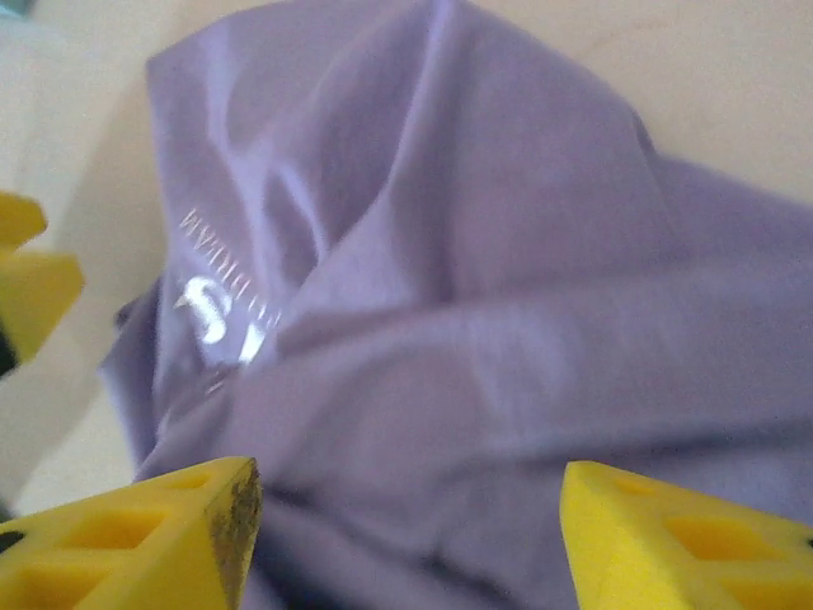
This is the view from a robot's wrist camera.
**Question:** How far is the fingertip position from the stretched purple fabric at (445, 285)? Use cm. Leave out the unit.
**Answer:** 6.2

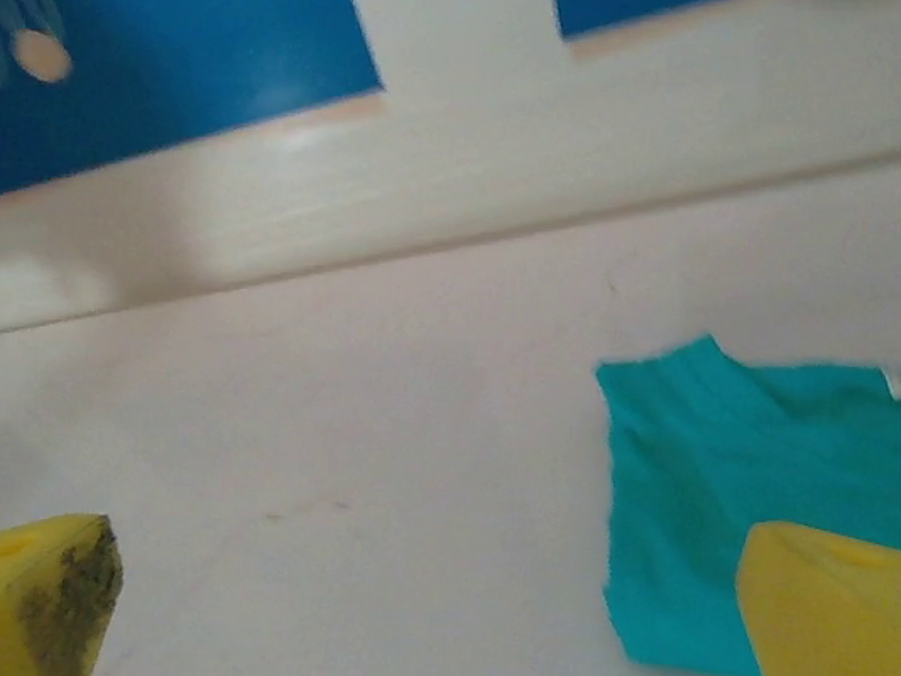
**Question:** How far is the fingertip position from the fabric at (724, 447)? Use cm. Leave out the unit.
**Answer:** 23.2

